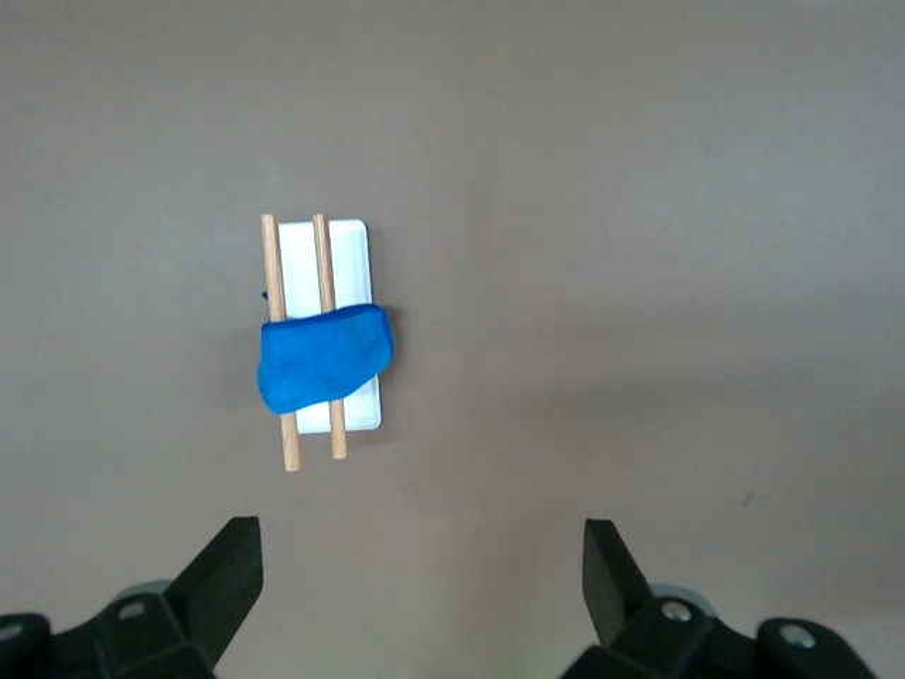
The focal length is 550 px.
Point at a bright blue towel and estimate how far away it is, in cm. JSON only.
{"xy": [321, 357], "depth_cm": 52.6}
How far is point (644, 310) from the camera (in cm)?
64.5
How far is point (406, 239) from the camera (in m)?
0.626
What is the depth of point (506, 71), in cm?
60.6
